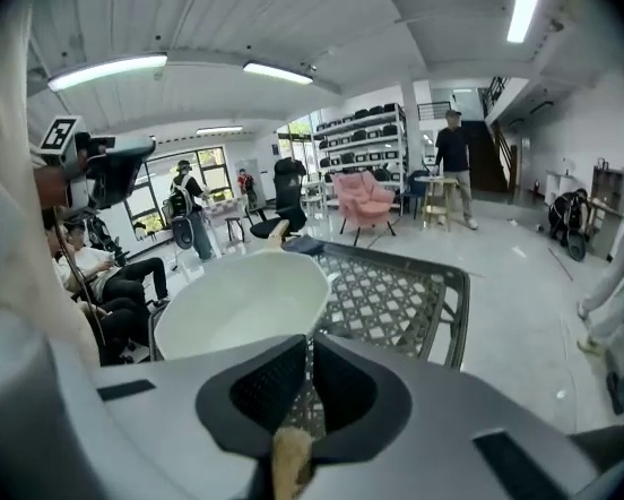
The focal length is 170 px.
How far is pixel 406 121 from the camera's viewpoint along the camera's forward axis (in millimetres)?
2571

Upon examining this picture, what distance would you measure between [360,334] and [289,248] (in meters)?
0.41

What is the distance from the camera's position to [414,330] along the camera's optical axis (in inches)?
10.61

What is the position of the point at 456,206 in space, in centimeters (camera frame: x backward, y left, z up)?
(-271.4, -280.0, 85.2)

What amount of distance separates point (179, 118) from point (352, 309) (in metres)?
4.55

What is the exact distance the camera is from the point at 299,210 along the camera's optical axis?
5.781ft

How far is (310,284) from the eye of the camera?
0.34 metres

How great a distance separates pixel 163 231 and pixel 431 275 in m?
6.22

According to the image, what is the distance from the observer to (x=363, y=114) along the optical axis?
9.059 ft

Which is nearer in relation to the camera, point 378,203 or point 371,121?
point 378,203

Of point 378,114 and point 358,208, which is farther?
point 378,114

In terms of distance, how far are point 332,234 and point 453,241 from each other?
5.500ft

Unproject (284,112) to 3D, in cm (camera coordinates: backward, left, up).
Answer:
(-392.1, 74.3, 375.7)

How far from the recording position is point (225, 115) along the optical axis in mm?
3137

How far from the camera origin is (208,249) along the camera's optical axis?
8.043 feet

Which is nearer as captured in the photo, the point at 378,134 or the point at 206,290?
the point at 206,290

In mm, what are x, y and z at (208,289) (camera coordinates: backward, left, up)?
(-353, 238, -90)

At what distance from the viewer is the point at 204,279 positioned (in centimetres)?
35.1

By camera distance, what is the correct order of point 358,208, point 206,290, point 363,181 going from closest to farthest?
point 206,290, point 358,208, point 363,181

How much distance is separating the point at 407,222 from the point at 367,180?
39.35 inches

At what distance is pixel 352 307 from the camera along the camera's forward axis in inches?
14.08

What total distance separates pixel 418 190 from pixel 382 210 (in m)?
1.34

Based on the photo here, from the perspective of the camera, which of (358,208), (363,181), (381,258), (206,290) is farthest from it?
(363,181)
